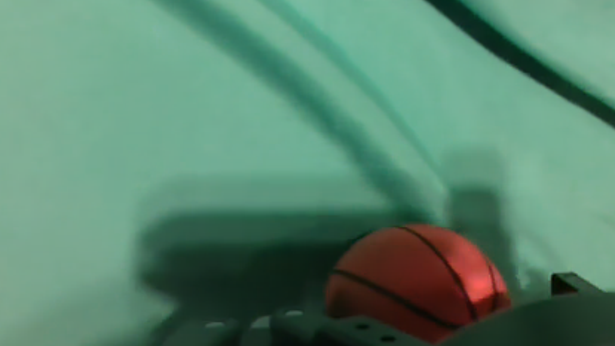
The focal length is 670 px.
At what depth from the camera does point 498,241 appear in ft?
0.82

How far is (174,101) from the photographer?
0.22 m

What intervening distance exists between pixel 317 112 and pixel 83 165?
7.8cm

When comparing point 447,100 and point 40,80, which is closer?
point 40,80

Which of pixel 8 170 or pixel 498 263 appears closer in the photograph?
pixel 8 170

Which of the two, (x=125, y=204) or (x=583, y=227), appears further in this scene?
(x=583, y=227)

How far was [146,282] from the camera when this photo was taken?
0.22m

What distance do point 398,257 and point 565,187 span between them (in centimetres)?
9.9

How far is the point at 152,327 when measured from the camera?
8.88 inches

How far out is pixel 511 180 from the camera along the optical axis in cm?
24.9

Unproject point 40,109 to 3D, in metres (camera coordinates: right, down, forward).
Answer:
(-0.084, -0.020, 0.214)

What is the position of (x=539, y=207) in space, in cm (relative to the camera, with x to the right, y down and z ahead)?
(8.8, 1.3, 25.2)

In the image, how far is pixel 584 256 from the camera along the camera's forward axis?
258mm

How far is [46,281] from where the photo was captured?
218 mm

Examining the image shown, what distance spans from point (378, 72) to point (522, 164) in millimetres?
66

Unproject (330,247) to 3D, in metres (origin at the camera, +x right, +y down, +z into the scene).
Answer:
(0.008, 0.026, 0.236)

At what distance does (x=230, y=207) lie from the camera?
0.23m

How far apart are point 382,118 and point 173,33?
77 mm

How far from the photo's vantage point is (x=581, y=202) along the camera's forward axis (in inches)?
10.07

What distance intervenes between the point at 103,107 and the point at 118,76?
0.01m

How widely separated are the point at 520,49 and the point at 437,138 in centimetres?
4.6
